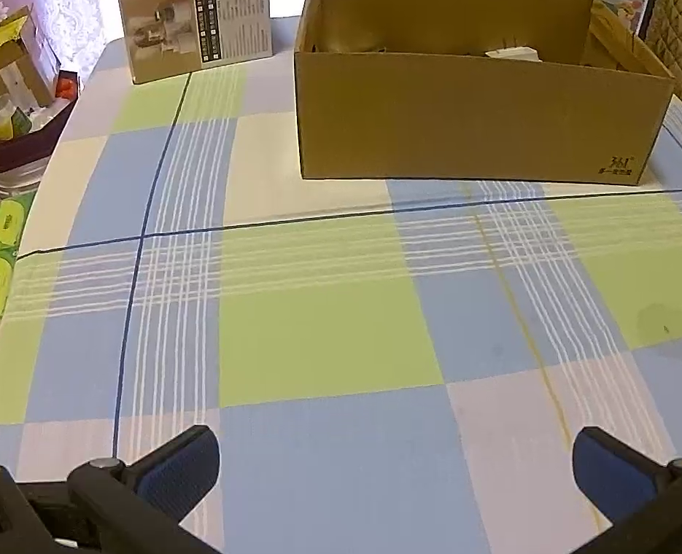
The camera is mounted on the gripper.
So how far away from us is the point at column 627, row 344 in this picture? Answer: 0.356 meters.
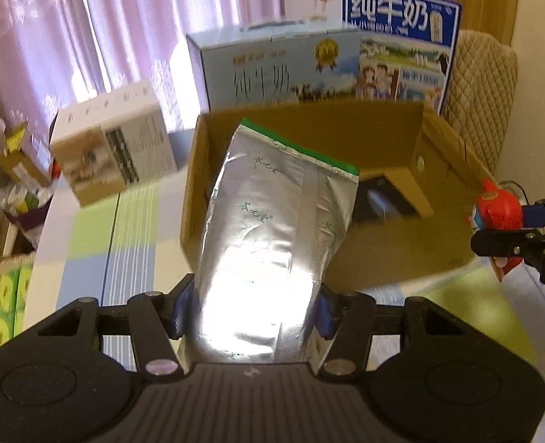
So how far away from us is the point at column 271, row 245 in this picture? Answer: 0.131 meters.
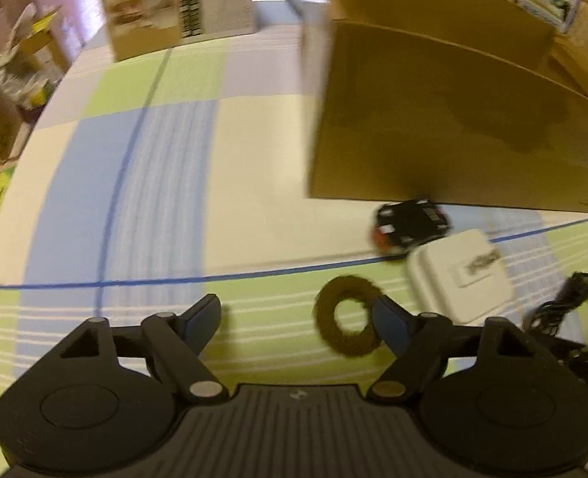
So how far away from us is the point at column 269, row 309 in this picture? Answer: 0.175 meters.
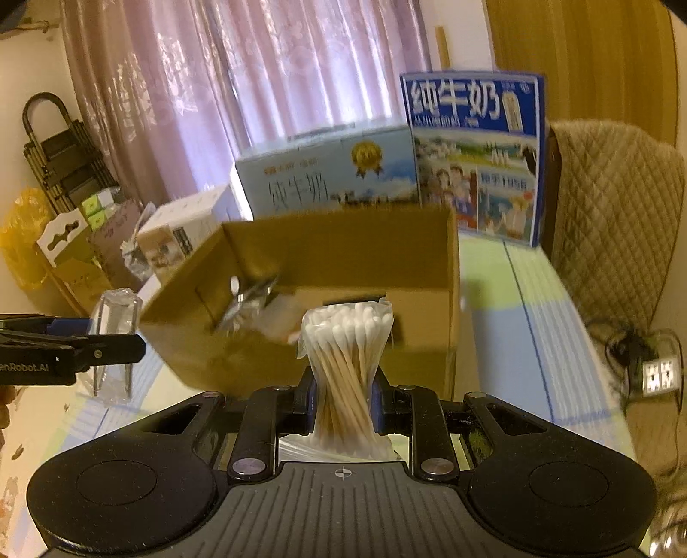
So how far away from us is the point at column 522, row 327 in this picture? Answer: 0.346 meters.
